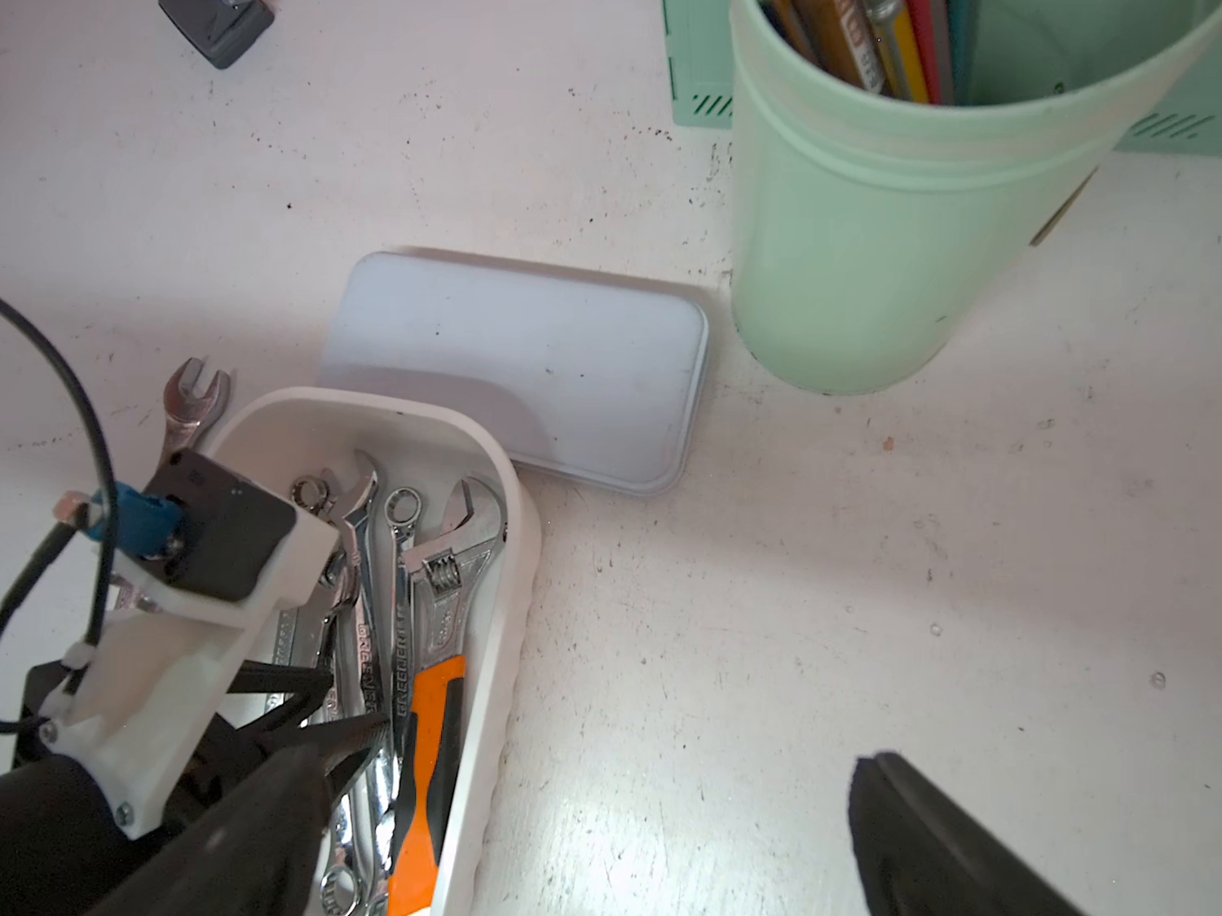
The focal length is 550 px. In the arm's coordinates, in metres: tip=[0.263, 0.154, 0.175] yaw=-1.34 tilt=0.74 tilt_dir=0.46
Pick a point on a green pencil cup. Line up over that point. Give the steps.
Green pencil cup: pixel (894, 200)
Spot straight below the gripper: (682, 684)
Error right in the image ≈ 0.068 m
Error up in the image ≈ 0.124 m
Image right, in the arm's axes = (cos(yaw), sin(yaw)) = (cos(-1.34), sin(-1.34)) = (0.229, -0.973)
Image up, in the arm's axes = (-sin(yaw), cos(yaw)) = (0.973, 0.229)
Move = error right * image right + error up * image up = 0.068 * (0.229, -0.973) + 0.124 * (0.973, 0.229) = (0.136, -0.038) m
Target = tip + move = (0.263, 0.154) + (0.136, -0.038) = (0.399, 0.116) m
Distance to move = sqrt(0.136^2 + (-0.038)^2) = 0.141 m
Already lined up (within 0.02 m)? 0.141 >= 0.02, so no
